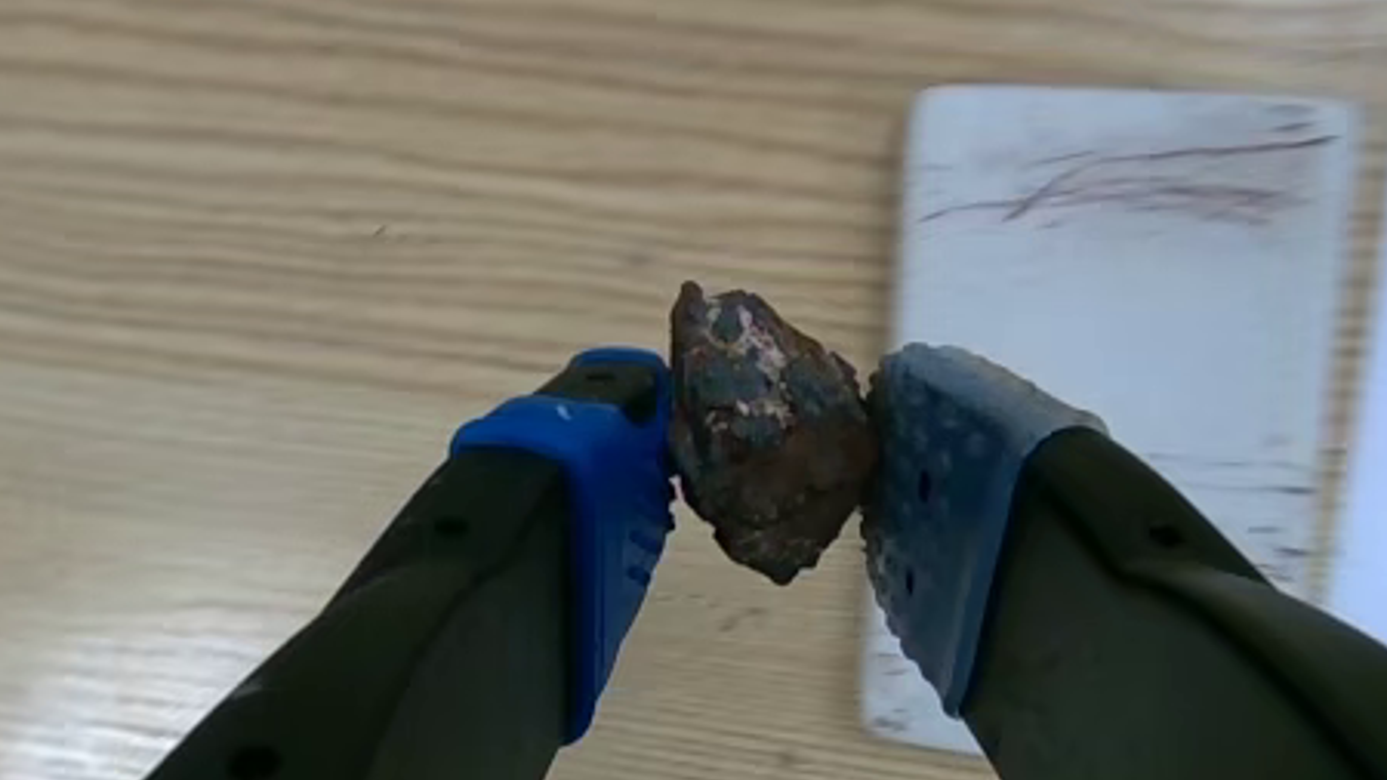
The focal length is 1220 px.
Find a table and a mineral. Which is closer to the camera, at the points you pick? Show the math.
Table: pixel (137, 57), depth ≈ 21.5 cm
Mineral: pixel (765, 433), depth ≈ 12.5 cm
Comparison: 12.5 < 21.5
Closer to the camera: mineral
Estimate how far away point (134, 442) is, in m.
0.22
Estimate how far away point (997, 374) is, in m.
0.13
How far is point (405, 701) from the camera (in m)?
0.08
